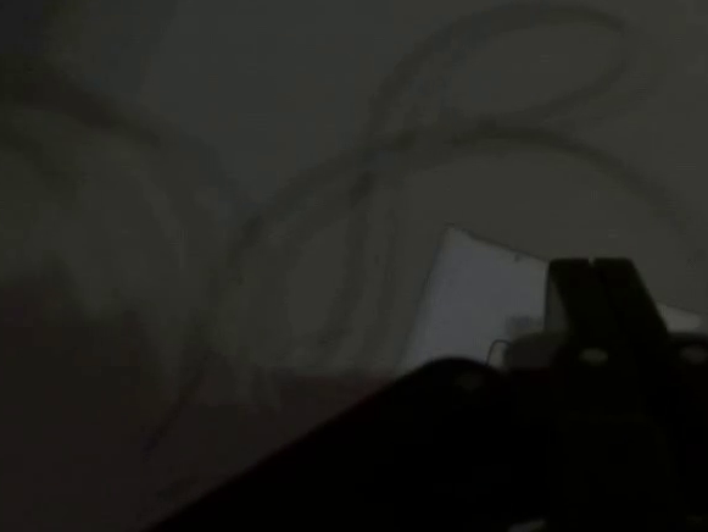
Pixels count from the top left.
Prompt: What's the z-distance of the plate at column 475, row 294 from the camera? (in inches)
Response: That's 10.2 in.

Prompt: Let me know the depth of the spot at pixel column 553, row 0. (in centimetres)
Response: Around 28.5 cm.

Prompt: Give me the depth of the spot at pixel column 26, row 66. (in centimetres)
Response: Roughly 28.8 cm from the viewpoint.

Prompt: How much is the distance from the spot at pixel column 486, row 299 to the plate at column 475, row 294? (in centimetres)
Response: I get 0.3 cm.

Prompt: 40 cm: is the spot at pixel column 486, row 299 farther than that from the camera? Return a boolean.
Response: False

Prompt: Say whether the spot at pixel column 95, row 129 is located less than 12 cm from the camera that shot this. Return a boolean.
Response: False

